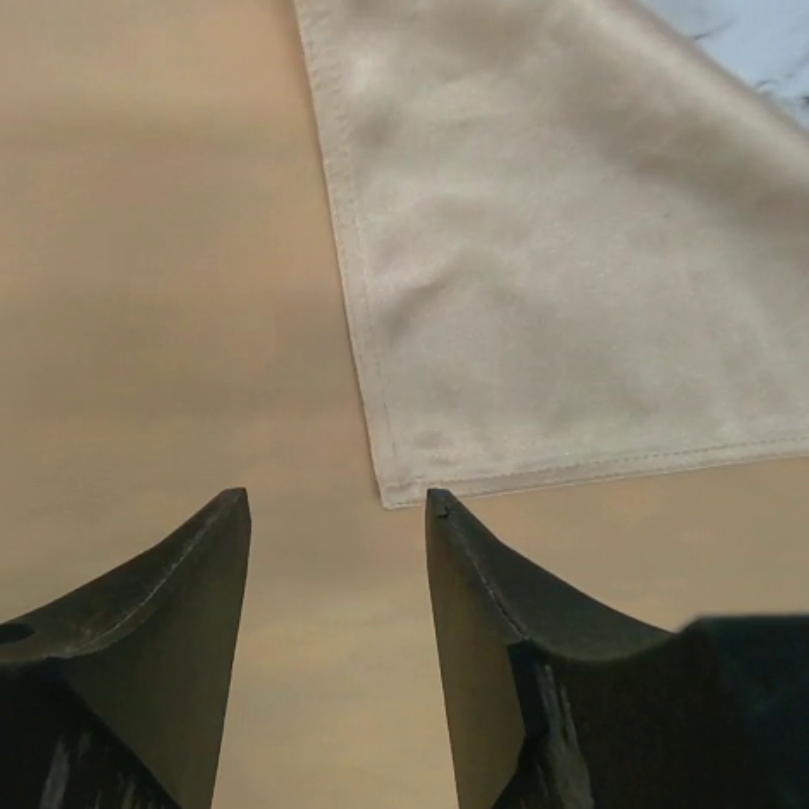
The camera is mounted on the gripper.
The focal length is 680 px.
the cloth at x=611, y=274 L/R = Right
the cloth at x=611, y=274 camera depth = 0.200 meters
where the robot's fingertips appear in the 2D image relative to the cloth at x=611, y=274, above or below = Below
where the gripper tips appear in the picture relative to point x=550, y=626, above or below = Above
